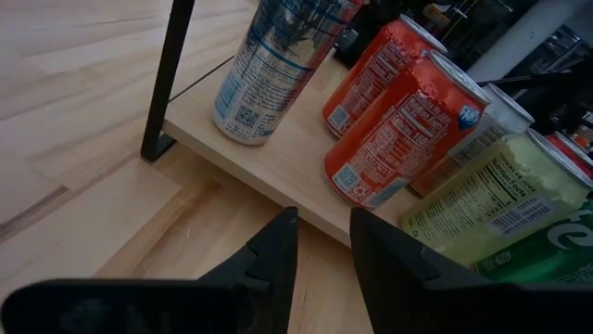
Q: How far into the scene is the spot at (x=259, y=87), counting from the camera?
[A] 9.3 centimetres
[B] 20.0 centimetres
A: B
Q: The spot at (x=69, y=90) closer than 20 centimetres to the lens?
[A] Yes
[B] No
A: B
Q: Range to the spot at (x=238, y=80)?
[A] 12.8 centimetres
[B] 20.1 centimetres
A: B
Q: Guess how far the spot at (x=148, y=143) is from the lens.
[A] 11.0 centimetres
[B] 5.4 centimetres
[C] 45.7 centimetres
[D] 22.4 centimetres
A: D
